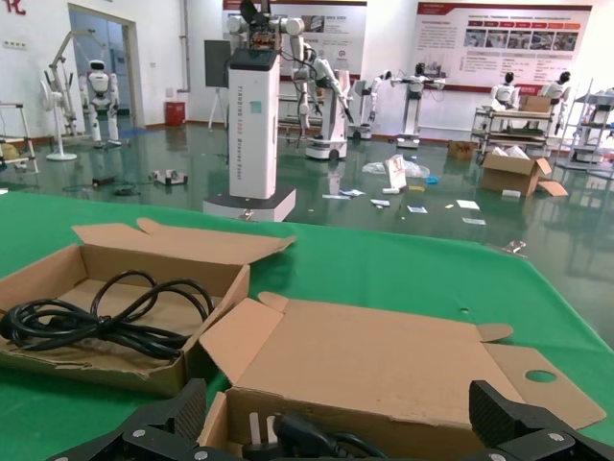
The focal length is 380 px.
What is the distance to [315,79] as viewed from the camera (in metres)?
5.129

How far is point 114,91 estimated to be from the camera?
17.652ft

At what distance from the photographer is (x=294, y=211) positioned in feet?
10.997

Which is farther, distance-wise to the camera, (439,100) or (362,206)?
(439,100)

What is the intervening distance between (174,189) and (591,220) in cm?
411.1

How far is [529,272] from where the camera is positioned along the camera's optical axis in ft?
2.128

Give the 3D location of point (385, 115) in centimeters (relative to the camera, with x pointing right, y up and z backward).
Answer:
(133.9, 205.9, -660.5)

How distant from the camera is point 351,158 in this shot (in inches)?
227.73

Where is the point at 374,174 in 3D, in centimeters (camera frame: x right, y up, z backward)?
(85.1, 75.9, -488.6)

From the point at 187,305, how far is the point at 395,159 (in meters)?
4.319

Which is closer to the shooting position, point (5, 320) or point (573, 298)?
point (5, 320)

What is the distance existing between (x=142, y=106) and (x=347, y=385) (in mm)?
7248

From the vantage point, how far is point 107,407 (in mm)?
325

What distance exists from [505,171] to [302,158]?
8.932ft

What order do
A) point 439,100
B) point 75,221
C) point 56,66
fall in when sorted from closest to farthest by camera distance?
point 75,221, point 56,66, point 439,100

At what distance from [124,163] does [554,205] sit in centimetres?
509.9

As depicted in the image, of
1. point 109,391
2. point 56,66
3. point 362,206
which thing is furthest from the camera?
point 56,66

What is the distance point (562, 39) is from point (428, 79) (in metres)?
2.077

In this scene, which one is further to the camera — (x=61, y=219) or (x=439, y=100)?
(x=439, y=100)

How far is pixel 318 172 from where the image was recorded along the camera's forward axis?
4.857m

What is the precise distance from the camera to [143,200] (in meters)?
3.539

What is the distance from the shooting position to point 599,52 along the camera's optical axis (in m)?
5.750

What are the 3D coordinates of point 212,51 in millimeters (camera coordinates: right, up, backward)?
(-1755, 3296, -6788)
